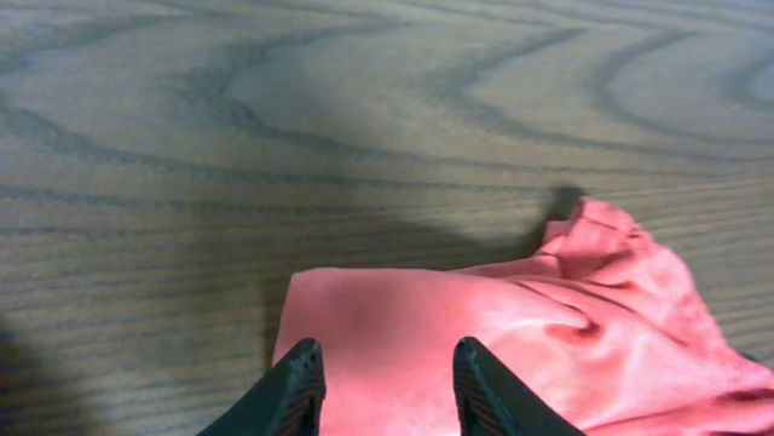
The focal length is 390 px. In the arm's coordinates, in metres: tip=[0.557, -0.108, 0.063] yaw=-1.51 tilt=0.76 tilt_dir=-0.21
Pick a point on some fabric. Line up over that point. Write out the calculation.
Fabric: pixel (587, 314)
Where the gripper would land: (355, 347)
Gap right in the image: about 0.094 m
Gap up in the image: about 0.013 m
Image right, in the arm's axes = (cos(yaw), sin(yaw)) = (cos(-1.51), sin(-1.51)) = (0.061, -0.998)
Image up, in the arm's axes = (-sin(yaw), cos(yaw)) = (0.998, 0.061)
Move = gap right * image right + gap up * image up = 0.094 * (0.061, -0.998) + 0.013 * (0.998, 0.061) = (0.019, -0.093) m
Target = tip + move = (0.557, -0.108) + (0.019, -0.093) = (0.576, -0.201) m
Length of the move = sqrt(0.019^2 + (-0.093)^2) = 0.095 m
Lined up before the move (within 0.02 m)? 0.095 >= 0.02, so no
